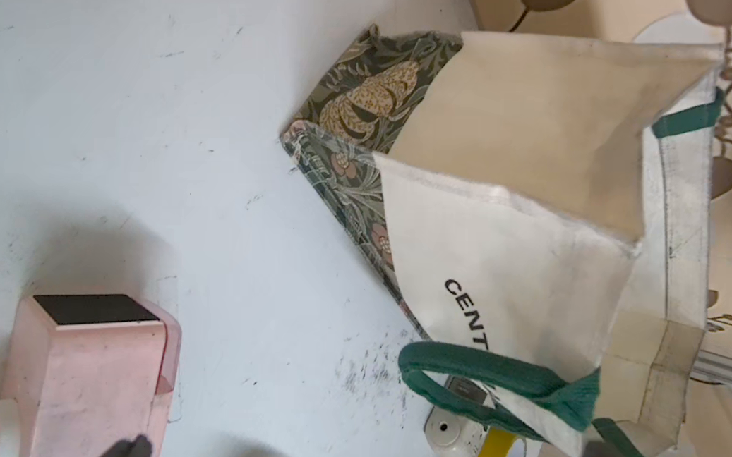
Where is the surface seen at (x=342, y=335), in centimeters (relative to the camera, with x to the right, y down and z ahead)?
(-2.0, 8.6, 41.5)

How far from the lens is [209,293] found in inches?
12.14

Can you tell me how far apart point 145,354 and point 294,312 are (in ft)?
0.49

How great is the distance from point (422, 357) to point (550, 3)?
37.9 cm

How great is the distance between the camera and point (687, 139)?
326 mm

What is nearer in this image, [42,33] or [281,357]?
[42,33]

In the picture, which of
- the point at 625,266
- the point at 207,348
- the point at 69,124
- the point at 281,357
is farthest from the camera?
the point at 281,357

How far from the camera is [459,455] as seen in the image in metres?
0.54

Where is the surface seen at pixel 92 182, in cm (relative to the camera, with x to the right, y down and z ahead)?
(-14.2, -2.3, 24.5)

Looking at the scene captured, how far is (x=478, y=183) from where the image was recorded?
236mm

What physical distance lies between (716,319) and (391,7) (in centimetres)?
73.4

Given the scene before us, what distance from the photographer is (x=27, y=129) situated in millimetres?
219

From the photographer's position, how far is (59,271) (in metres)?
0.24

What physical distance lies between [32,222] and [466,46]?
0.27m

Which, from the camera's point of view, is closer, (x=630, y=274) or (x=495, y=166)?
(x=630, y=274)

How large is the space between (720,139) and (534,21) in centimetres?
23.2

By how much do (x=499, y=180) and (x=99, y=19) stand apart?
0.704 feet

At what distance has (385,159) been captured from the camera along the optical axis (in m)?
0.27

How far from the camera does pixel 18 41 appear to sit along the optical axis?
21.0cm

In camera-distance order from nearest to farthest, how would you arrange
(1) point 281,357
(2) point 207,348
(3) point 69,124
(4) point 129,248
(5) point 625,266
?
(5) point 625,266, (3) point 69,124, (4) point 129,248, (2) point 207,348, (1) point 281,357

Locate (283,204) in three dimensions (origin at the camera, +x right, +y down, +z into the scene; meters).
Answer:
(-0.060, -0.017, 0.342)

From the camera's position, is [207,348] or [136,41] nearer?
[136,41]

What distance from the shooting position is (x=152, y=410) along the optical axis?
0.23 meters
